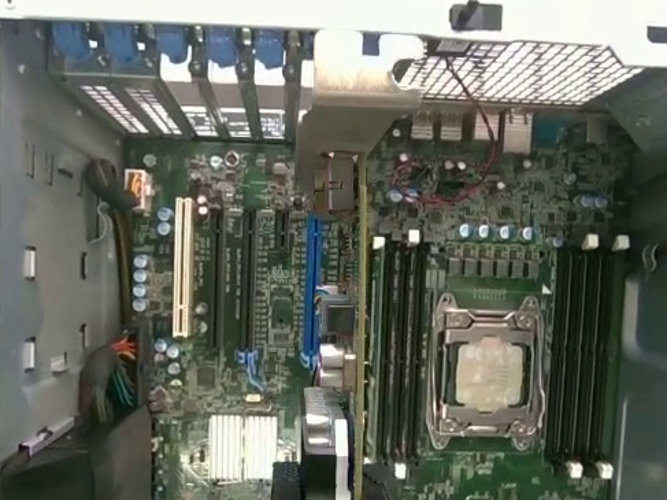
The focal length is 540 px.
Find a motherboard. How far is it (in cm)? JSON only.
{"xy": [493, 266], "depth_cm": 34.8}
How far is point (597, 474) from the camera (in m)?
0.343
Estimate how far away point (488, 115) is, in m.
0.317
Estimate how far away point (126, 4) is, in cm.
18.9
